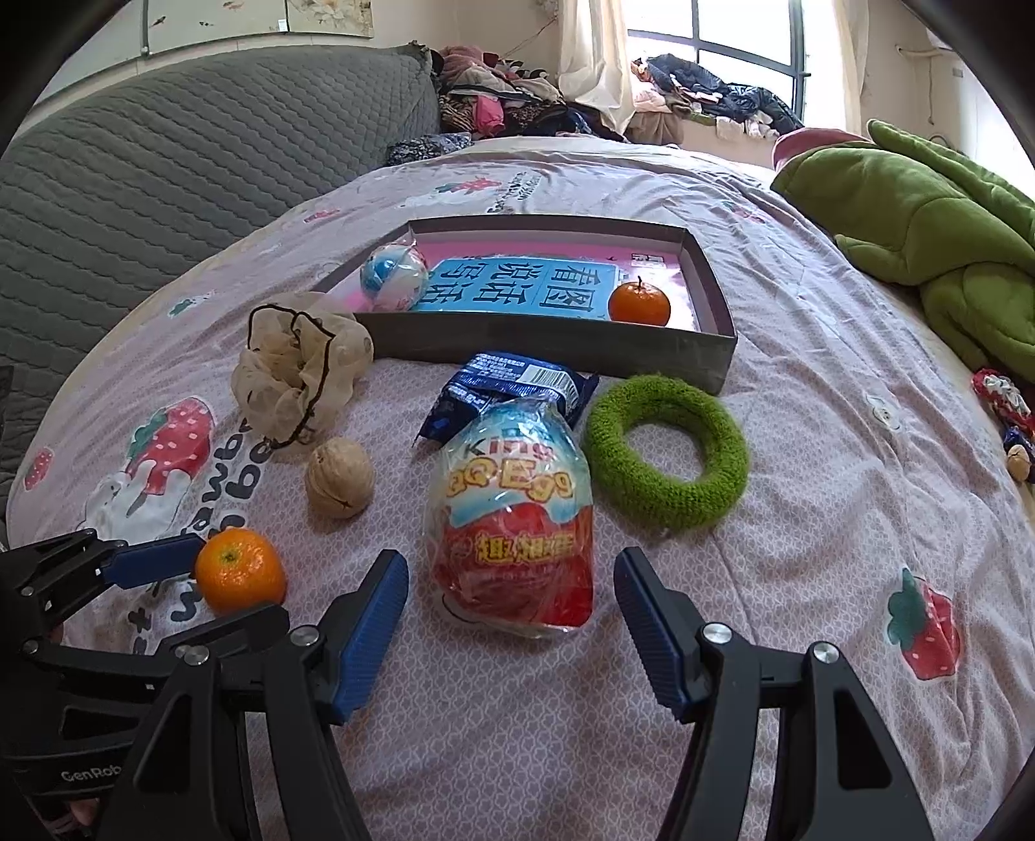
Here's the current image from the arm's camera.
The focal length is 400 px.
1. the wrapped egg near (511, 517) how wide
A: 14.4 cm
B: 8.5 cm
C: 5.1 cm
C
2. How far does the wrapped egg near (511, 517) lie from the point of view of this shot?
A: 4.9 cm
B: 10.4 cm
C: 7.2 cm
B
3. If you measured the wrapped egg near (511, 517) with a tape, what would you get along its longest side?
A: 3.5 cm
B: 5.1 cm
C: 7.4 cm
C
